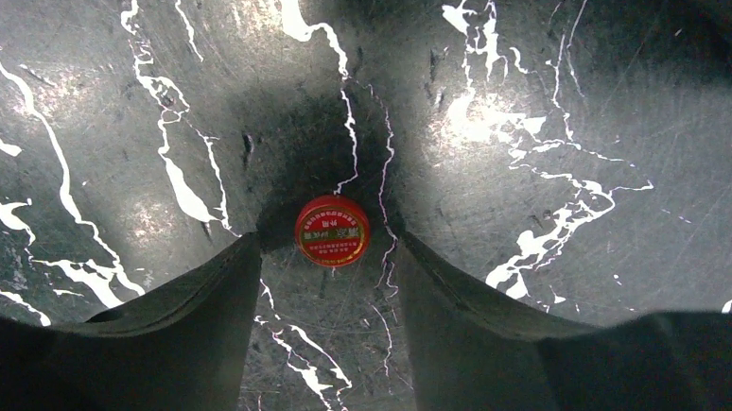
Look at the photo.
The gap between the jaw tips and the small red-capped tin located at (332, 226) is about 0.011 metres.
